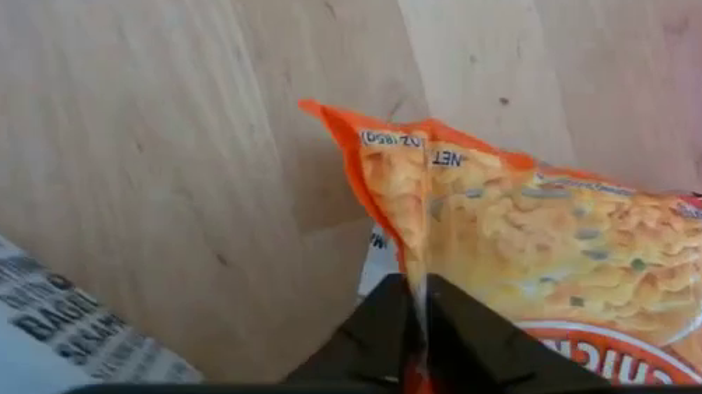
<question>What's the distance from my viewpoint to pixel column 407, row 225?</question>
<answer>99 mm.</answer>
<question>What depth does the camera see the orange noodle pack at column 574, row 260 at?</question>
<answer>106 mm.</answer>
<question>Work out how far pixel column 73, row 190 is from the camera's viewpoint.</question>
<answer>119 mm.</answer>
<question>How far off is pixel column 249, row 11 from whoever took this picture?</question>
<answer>130 mm.</answer>
